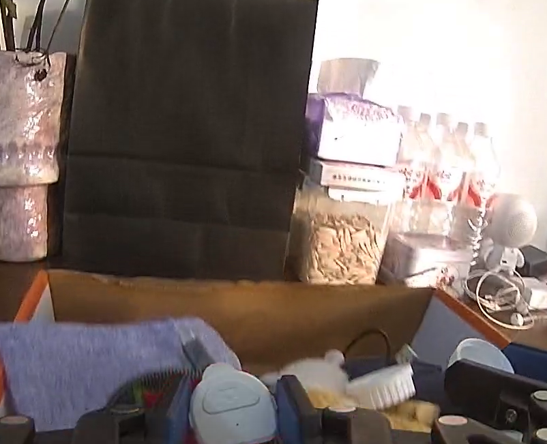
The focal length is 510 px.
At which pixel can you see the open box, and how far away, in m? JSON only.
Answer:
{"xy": [238, 294], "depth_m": 0.381}

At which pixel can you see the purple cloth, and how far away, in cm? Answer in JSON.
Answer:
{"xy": [95, 359], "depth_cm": 25.1}

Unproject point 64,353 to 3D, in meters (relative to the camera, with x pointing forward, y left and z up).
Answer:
(0.241, 0.107, -0.067)

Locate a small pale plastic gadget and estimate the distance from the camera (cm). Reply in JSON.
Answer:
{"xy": [231, 410], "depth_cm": 13.7}

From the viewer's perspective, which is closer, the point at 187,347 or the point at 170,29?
the point at 187,347

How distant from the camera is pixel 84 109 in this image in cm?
50.6

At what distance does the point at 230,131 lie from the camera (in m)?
0.540

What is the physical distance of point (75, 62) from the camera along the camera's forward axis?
0.523 m

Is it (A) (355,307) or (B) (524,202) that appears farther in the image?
(B) (524,202)

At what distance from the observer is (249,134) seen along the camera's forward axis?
54.2 centimetres

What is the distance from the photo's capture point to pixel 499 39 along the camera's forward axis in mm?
684

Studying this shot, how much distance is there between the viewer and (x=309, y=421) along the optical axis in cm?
10.3

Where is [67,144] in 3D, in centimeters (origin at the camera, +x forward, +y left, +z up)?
(52.9, 22.7, 8.9)

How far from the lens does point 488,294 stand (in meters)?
0.622

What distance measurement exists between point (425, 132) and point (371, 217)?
0.167 meters

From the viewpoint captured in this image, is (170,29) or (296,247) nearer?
(170,29)

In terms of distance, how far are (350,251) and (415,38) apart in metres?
0.318

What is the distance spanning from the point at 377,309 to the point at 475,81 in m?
0.447

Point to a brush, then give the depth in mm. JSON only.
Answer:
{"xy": [385, 383], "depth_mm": 270}

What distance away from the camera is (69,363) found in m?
0.238

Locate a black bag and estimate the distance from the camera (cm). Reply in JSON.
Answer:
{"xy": [190, 127], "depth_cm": 53.3}

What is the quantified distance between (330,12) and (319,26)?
0.026 meters
